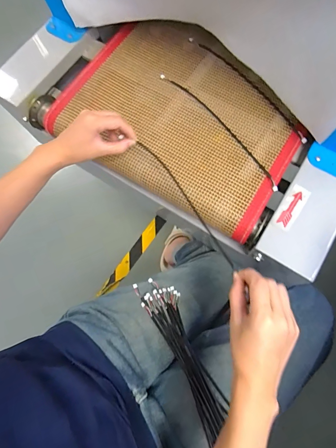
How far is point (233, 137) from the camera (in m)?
0.471
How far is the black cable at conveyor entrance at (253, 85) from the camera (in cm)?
50.1
